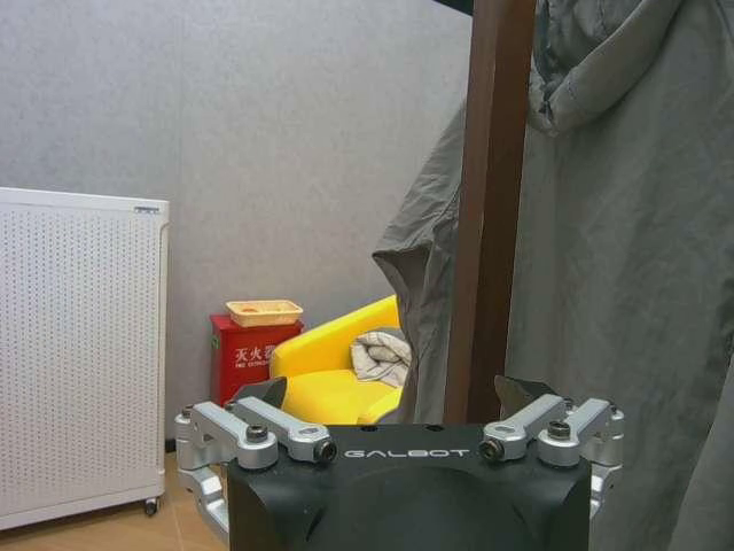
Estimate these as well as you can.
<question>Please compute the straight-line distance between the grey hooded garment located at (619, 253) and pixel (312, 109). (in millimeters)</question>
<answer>That's roughly 1690mm.</answer>
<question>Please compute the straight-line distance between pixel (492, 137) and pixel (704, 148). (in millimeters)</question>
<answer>That's roughly 123mm.</answer>
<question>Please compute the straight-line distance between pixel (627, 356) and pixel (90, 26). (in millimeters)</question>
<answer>That's roughly 1722mm.</answer>
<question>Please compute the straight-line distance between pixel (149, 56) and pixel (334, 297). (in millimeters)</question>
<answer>That's roughly 1113mm.</answer>
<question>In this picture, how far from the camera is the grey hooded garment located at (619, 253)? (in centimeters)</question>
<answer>30.3cm from the camera.</answer>
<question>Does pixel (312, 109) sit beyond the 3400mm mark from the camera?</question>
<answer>No.</answer>
